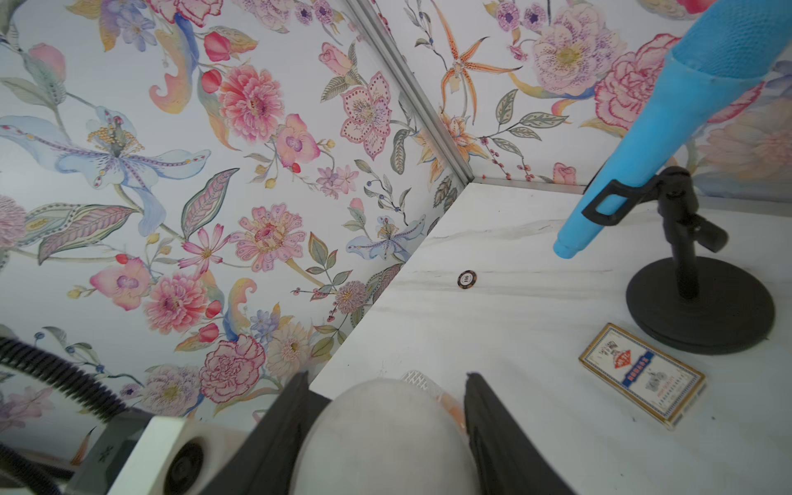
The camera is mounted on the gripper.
Does reaching the chip at (x=467, y=279) with the camera take a longer move than reaching the whitish round cap at (x=385, y=428)?
Yes.
Sliding the card box at (x=643, y=376) straight sideways out of the frame, which way is the shorter trip, left or right?
Right.
Dragging both straight at the camera, does the chip at (x=467, y=279) reach it after the whitish round cap at (x=385, y=428)?
Yes.
